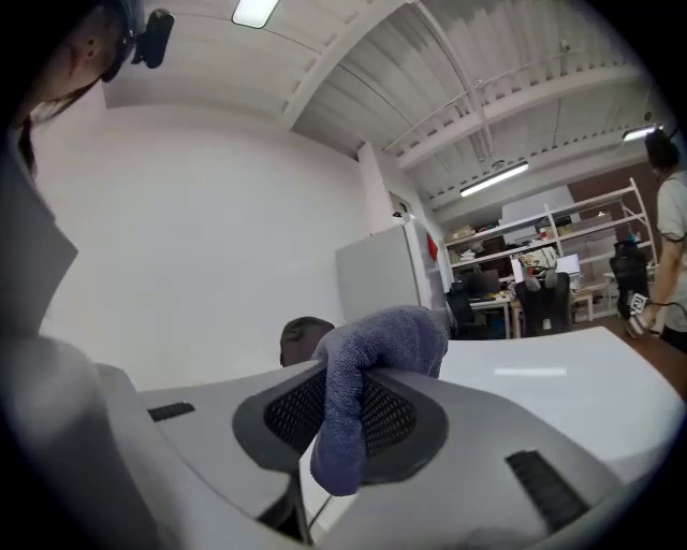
spatial distance the surface at [436, 262] to the surface at [327, 152]: 1.46 metres
the surface at [327, 152] distance to camera: 1.40 metres
the surface at [458, 360] distance to camera: 0.27 metres
depth diff the surface at [421, 163] - the surface at [458, 335]: 0.30 metres
lens-to-surface at [436, 262] distance: 0.97 metres
